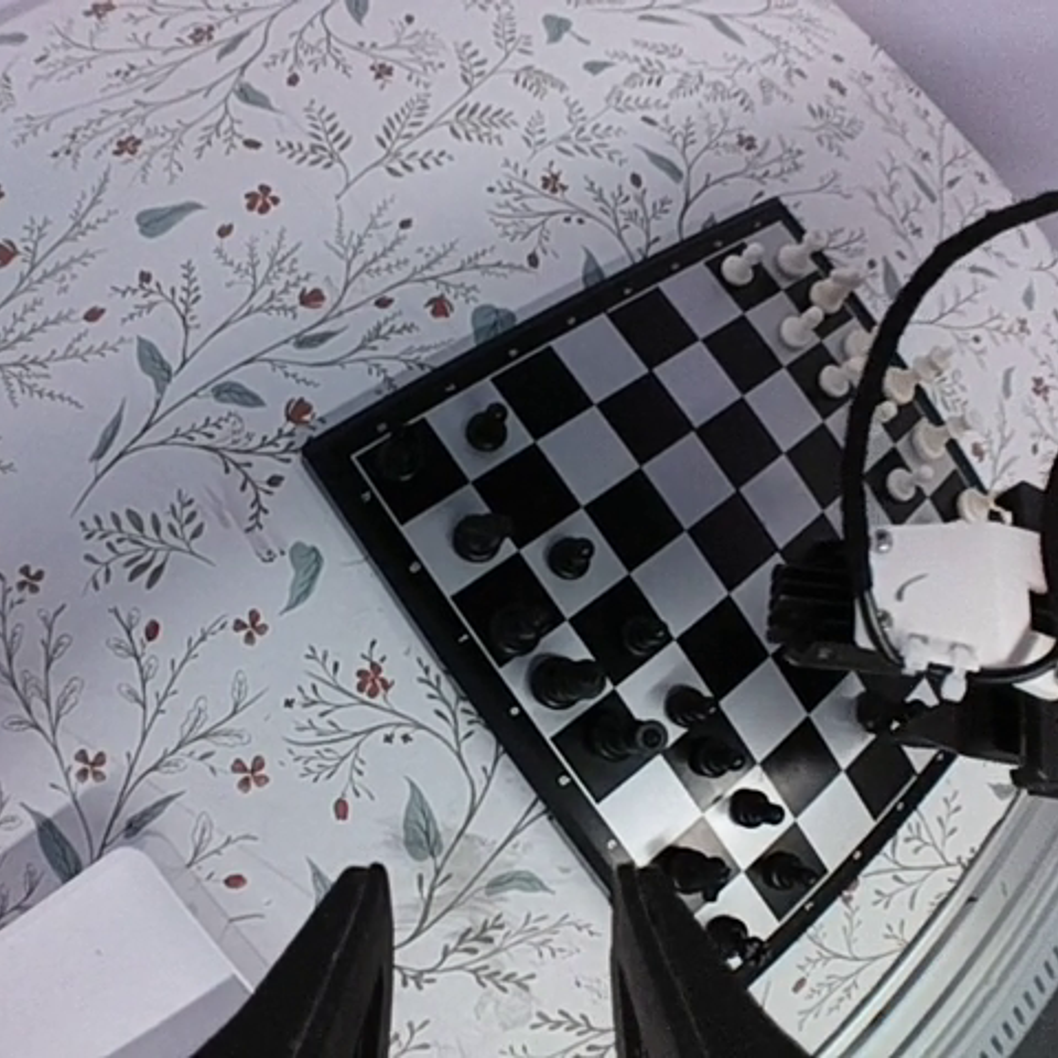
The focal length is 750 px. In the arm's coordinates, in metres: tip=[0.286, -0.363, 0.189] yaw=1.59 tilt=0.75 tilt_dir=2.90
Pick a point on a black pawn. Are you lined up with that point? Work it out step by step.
Black pawn: at (486, 430)
Where the gripper would land if lowered vertically: (392, 789)
Offset right in the image ~ 0.032 m
Offset up in the image ~ 0.134 m
Image right, in the arm's axes = (cos(yaw), sin(yaw)) = (cos(1.59), sin(1.59)) = (-0.019, 1.000)
Image up, in the arm's axes = (-sin(yaw), cos(yaw)) = (-1.000, -0.019)
Move = offset right * image right + offset up * image up = 0.032 * (-0.019, 1.000) + 0.134 * (-1.000, -0.019) = (-0.135, 0.029) m
New position = tip + move = (0.286, -0.363) + (-0.135, 0.029) = (0.151, -0.334) m
Distance to move = sqrt((-0.135)**2 + 0.029**2) = 0.138 m
Lined up (within 0.02 m)? 0.138 >= 0.02, so no
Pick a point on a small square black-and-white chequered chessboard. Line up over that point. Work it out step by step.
Small square black-and-white chequered chessboard: at (671, 435)
Where the gripper would land if lowered vertically: (392, 789)
Offset right in the image ~ 0.111 m
Offset up in the image ~ 0.141 m
Image right, in the arm's axes = (cos(yaw), sin(yaw)) = (cos(1.59), sin(1.59)) = (-0.019, 1.000)
Image up, in the arm's axes = (-sin(yaw), cos(yaw)) = (-1.000, -0.019)
Move = offset right * image right + offset up * image up = 0.111 * (-0.019, 1.000) + 0.141 * (-1.000, -0.019) = (-0.143, 0.108) m
New position = tip + move = (0.286, -0.363) + (-0.143, 0.108) = (0.143, -0.255) m
Distance to move = sqrt((-0.143)**2 + 0.108**2) = 0.179 m
Lined up before the move (within 0.02 m)? 0.179 >= 0.02, so no
